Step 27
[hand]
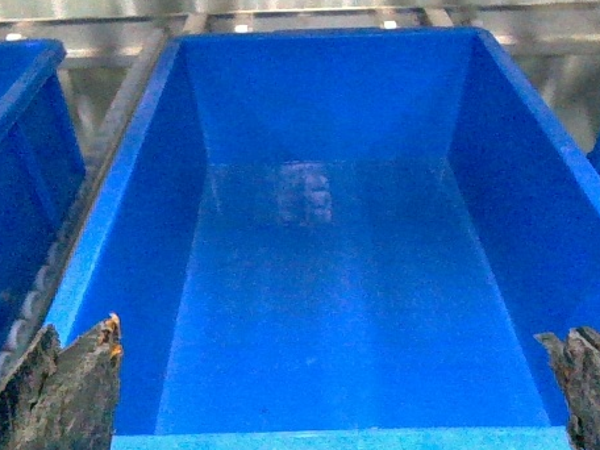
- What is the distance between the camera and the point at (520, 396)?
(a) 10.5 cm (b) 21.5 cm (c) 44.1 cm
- c
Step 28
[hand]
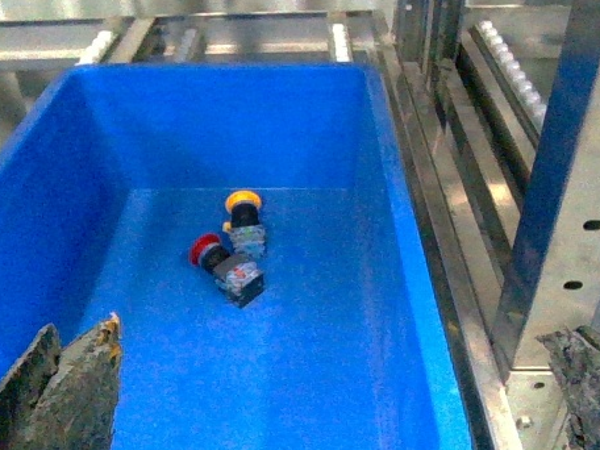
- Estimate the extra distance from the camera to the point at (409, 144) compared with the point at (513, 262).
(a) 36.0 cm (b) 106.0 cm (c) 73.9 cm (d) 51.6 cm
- a
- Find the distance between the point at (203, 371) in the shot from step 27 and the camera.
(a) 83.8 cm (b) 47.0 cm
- b
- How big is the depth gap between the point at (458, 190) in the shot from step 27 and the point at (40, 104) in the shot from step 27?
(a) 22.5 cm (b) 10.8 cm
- b
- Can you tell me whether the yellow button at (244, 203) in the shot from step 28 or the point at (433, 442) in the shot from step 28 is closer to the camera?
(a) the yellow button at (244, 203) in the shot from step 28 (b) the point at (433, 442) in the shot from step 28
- b
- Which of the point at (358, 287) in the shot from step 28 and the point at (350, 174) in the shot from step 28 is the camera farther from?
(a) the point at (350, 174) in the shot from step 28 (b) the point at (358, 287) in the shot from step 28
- a
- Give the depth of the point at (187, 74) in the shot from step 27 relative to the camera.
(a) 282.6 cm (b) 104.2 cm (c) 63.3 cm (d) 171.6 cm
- c
